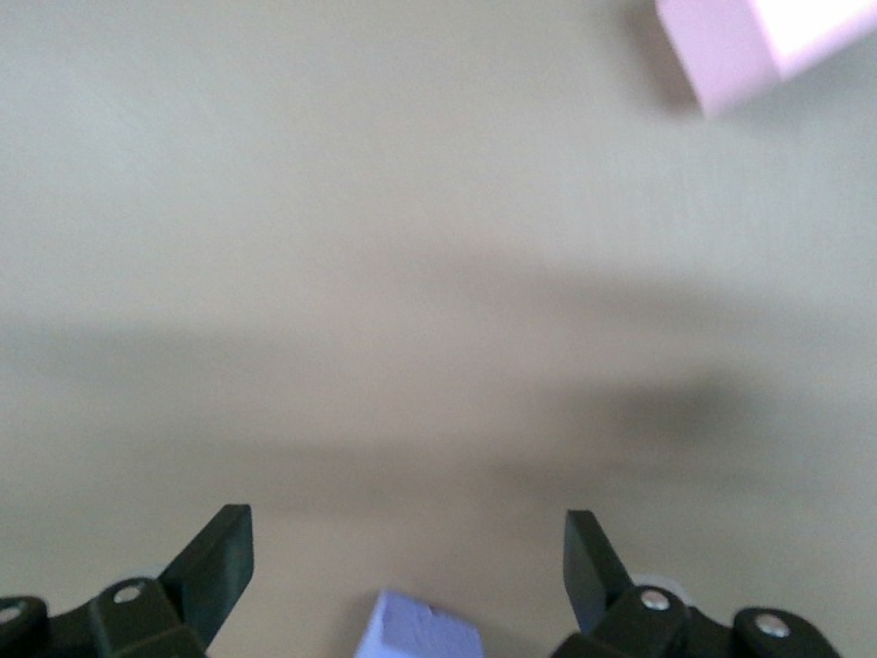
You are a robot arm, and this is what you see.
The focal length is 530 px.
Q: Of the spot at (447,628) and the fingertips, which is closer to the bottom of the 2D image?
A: The spot at (447,628)
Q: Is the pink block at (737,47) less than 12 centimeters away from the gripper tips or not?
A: Nope
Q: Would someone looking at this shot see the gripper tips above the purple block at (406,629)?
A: Yep
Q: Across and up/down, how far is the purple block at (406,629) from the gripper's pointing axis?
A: Left: 1.0 centimeters / down: 10.7 centimeters
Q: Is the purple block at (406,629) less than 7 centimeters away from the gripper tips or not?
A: Nope
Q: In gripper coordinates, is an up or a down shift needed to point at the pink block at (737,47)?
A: Up
